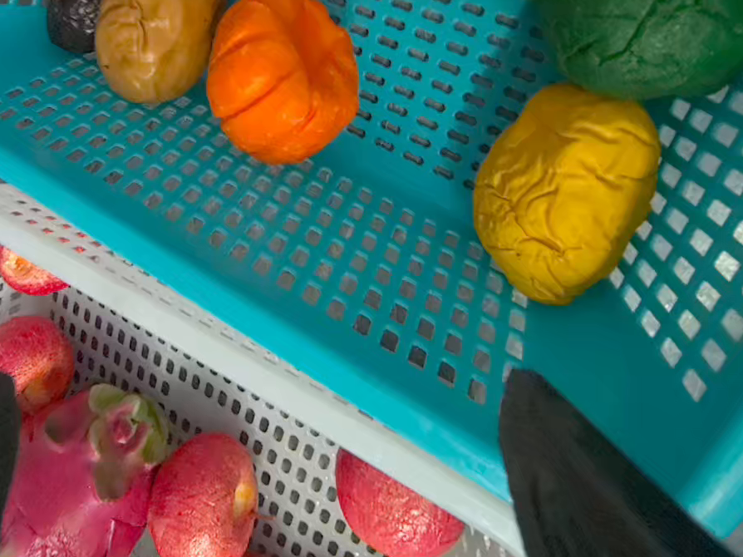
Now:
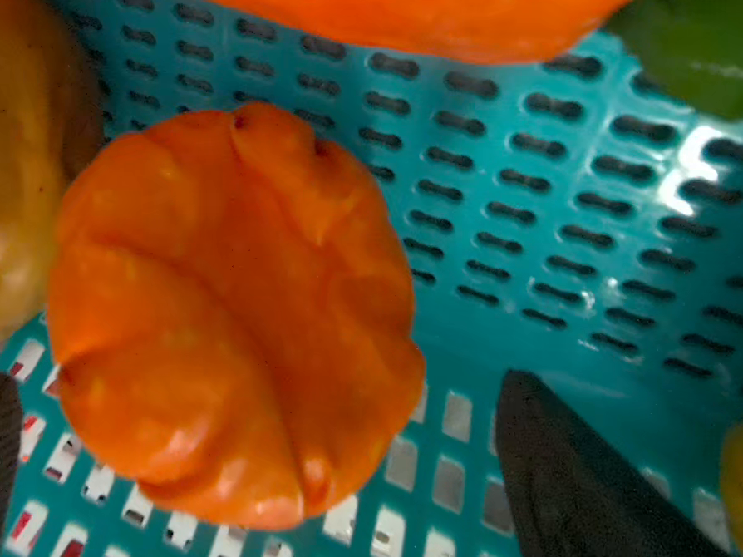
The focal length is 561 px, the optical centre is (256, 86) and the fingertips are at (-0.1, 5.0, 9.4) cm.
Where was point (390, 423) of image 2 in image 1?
[343, 103]
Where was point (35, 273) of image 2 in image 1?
[187, 58]
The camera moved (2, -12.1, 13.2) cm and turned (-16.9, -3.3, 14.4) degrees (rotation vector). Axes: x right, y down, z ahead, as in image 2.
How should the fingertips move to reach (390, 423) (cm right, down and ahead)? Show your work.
Match in image 1: (343, 103)
Lens distortion: small
With the camera's turn undone = (343, 103) rotated by (16.9, 3.3, -14.4) degrees = (361, -93)
Shift in y = -93 - 423 = -516 px
Pixels from centre = -93 - 86 = -179 px
Depth = (focal length · move down - pixels from centre · move ahead) / shift = (561 · (-12.1) - (-179) · 13.2) / (-516) = (-6788.1 - (-2362.8)) / (-516) = -4425.3 / (-516) = 8.6 cm
Right of the camera ≈ 2.0 cm
Down from the camera ≈ 4.8 cm
From the fingertips = (right, down, depth) - fingertips = (2.0, 4.8, 8.6) - (-0.1, 5.0, 9.4) = (2.1, -0.2, -0.8) cm
Is that point where the fingertips would close? maybe
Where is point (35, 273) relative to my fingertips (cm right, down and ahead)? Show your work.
Match in image 1: (187, 58)
Lens distortion: small
With the camera's turn undone = (187, 58) rotated by (16.9, 3.3, -14.4) degrees = (190, -98)
Shift in y = -98 - 273 = -371 px
Pixels from centre = -98 - 86 = -184 px
Depth = (focal length · move down - pixels from centre · move ahead) / shift = (561 · (-12.1) - (-184) · 13.2) / (-371) = (-6788.1 - (-2428.8)) / (-371) = -4359.3 / (-371) = 11.8 cm
Right of the camera ≈ -4.7 cm
Down from the camera ≈ 3.7 cm
From the fingertips = (right, down, depth) - fingertips = (-4.7, 3.7, 11.8) - (-0.1, 5.0, 9.4) = (-4.6, -1.3, 2.4) cm
Is that point where the fingertips would close? no
